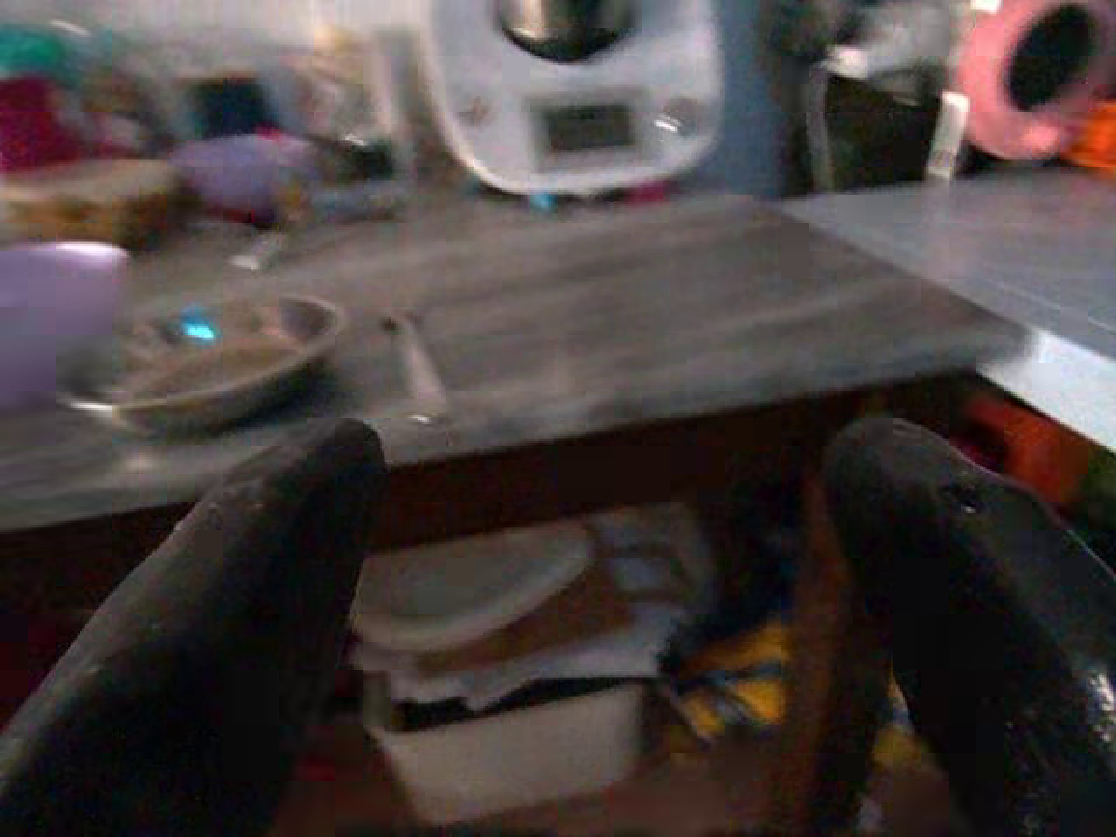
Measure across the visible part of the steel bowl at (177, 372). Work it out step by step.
True span ≈ 13.8 cm
Endpoints: (60, 388), (329, 352)
Span in the image = √((329 - 60)² + (388 - 352)²) = 271 px
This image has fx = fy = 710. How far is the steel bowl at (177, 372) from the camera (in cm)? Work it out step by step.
Distance = focal length · true span / span in the image = 710 · 13.8 / 271 = 36.2 cm
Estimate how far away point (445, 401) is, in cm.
34.5
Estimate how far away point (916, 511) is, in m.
0.077
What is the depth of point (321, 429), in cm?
8.9
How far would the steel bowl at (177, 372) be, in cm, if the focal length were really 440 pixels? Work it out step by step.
Distance = focal length · true span / span in the image = 440 · 13.8 / 271 = 22.4 cm
